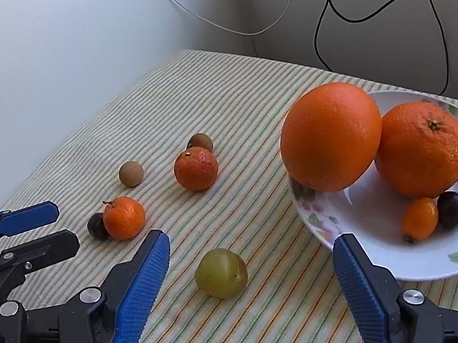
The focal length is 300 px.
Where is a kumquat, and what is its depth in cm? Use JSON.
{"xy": [421, 219], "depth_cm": 16.7}
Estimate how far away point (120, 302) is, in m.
0.070
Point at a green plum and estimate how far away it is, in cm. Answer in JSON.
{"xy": [221, 272], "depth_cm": 17.1}
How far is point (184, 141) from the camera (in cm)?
32.0
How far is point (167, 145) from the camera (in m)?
0.321
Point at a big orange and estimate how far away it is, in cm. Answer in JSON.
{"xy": [330, 144], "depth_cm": 16.7}
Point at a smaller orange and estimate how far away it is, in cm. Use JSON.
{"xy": [422, 149], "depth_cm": 16.7}
